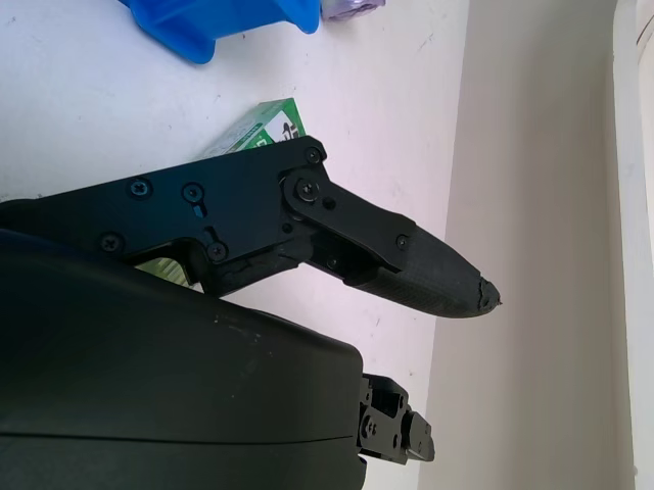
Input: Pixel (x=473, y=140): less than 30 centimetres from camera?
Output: no
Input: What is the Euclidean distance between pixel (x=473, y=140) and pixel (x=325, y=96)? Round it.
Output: around 40 centimetres
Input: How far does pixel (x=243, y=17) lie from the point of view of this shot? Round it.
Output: around 18 centimetres
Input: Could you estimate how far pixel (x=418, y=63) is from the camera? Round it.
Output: around 51 centimetres
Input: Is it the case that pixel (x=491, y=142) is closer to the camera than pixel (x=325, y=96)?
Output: no
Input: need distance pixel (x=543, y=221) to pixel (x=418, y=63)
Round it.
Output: around 28 centimetres
